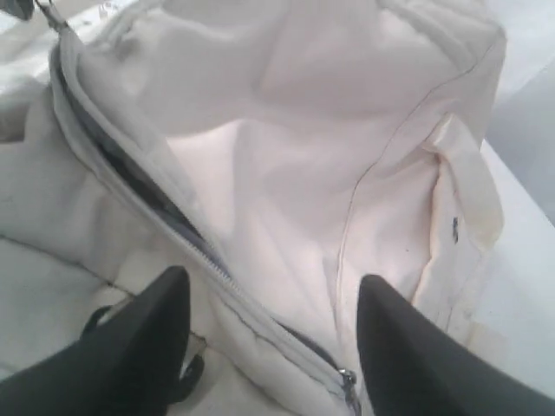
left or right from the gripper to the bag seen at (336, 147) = Right
